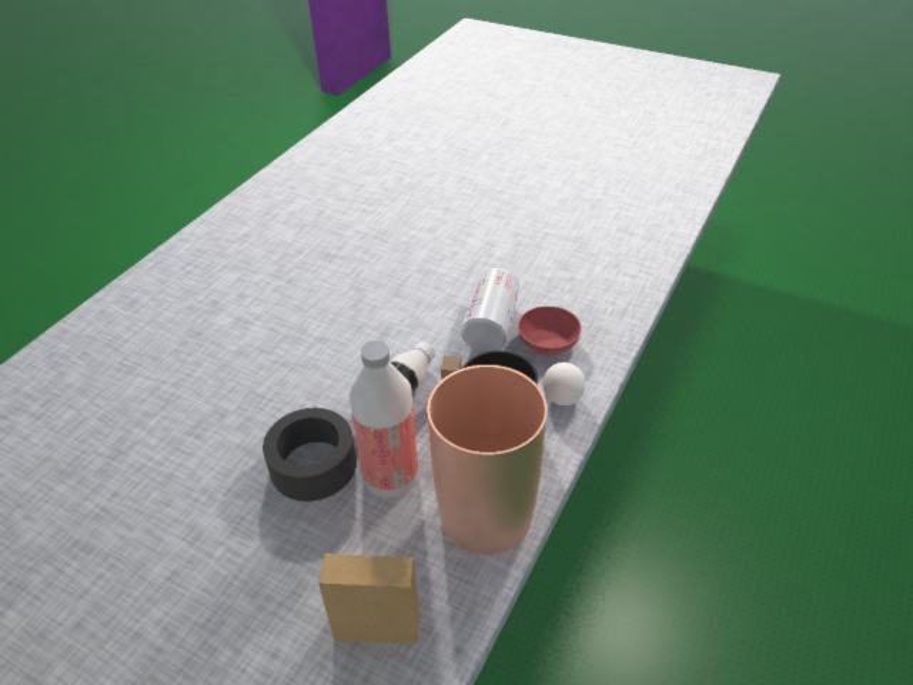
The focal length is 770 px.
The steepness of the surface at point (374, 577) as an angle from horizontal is 0 degrees.
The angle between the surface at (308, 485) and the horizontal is 90 degrees.
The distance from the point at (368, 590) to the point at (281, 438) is 29cm.
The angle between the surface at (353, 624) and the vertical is 0 degrees.
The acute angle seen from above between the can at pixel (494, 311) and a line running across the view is 77 degrees.
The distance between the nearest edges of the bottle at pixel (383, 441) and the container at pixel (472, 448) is 4cm.
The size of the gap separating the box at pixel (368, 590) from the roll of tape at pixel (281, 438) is 15cm.
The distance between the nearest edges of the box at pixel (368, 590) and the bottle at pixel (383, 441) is 15cm.
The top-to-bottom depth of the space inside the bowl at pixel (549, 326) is 3cm.
